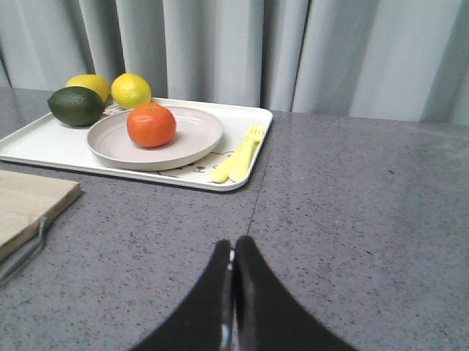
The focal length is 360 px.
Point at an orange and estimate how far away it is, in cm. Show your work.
Location: (150, 122)
Edge pixels: (128, 132), (174, 117)
Size in pixels = sqrt((174 - 128)^2 + (132 - 117)^2) = 48 px
Physical size ≈ 6.8 cm
Distance = focal length * physical size / size in pixels = 360 * 6.8 / 48 = 51.0 cm
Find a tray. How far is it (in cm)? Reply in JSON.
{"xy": [47, 142], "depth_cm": 55.9}
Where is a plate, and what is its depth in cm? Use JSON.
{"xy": [199, 129], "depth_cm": 60.4}
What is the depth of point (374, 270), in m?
0.339
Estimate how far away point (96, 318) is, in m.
0.290
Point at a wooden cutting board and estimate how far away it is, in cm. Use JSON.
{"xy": [30, 197], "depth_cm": 40.9}
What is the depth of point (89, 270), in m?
0.335
